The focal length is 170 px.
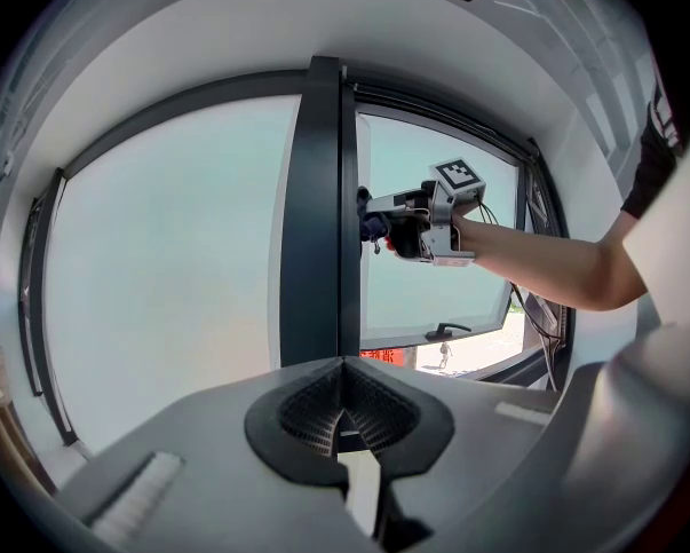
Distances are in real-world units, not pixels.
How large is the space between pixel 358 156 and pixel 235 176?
34.5 centimetres

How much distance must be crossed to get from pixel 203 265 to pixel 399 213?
458 mm

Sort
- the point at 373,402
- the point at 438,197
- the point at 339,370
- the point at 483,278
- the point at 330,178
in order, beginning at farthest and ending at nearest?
1. the point at 483,278
2. the point at 330,178
3. the point at 438,197
4. the point at 339,370
5. the point at 373,402

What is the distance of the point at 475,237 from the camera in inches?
8.29

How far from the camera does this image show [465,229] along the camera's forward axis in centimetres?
21.6

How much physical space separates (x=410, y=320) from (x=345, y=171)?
527mm

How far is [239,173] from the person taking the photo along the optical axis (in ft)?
1.193

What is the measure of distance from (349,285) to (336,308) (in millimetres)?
43

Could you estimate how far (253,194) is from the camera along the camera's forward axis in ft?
1.219

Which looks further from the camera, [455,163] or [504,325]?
[504,325]

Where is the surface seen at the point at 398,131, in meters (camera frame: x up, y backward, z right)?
(0.470, -0.445, 0.172)

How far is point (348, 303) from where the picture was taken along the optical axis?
0.818ft

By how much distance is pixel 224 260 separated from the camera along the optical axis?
1.213 ft

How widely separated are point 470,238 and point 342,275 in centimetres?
19.6

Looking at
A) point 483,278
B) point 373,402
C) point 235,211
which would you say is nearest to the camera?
point 373,402

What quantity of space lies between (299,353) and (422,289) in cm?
49.7

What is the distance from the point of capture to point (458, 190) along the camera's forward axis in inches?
7.74

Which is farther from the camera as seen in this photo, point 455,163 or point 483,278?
point 483,278

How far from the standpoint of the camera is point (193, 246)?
0.357 meters

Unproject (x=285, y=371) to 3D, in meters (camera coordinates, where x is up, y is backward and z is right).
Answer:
(-0.053, -0.086, -0.033)

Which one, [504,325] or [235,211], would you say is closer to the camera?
[235,211]

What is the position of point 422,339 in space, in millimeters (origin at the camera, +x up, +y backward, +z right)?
(-240, -602, 295)

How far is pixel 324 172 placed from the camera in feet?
0.781
